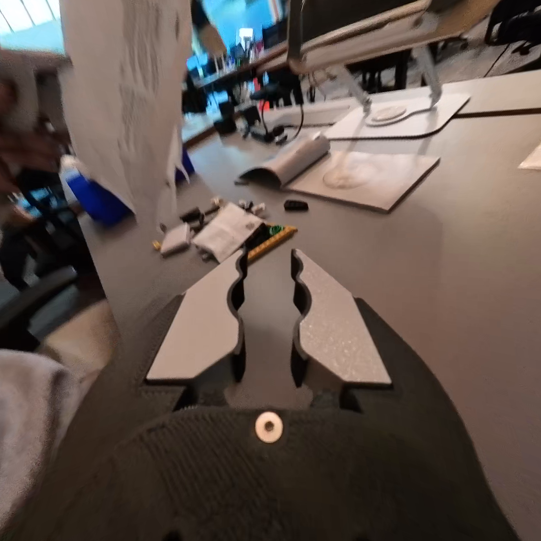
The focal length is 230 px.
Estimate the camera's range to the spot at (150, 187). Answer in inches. 8.1
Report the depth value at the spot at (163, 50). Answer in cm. 15.8
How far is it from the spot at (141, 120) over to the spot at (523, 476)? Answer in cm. 32.8
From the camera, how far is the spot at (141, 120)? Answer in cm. 18.2
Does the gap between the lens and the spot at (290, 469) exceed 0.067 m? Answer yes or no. No
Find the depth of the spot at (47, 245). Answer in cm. 90.0
